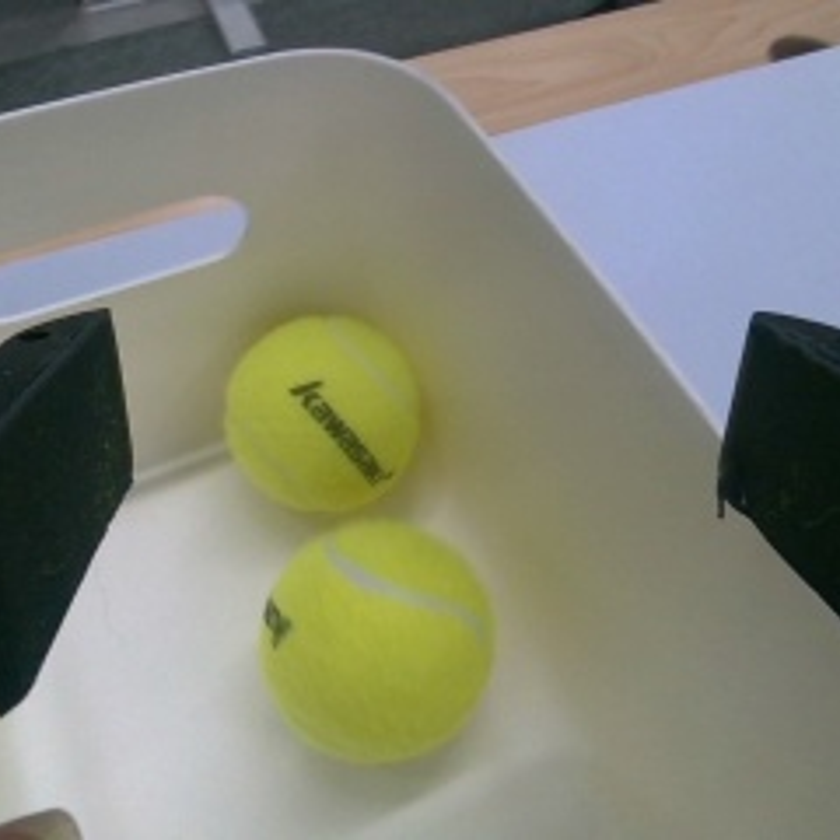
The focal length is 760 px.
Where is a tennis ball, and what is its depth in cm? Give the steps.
Location: (376, 638)
Opposite edges: (376, 519), (376, 761)
Apparent size = 761 - 519 = 242 px
True size: about 6.7 cm
Depth = focal length * true size / apparent size = 760 * 6.7 / 242 = 21.0 cm
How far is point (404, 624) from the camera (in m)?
0.20
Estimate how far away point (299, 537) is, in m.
0.28
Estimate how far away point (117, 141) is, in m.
0.19
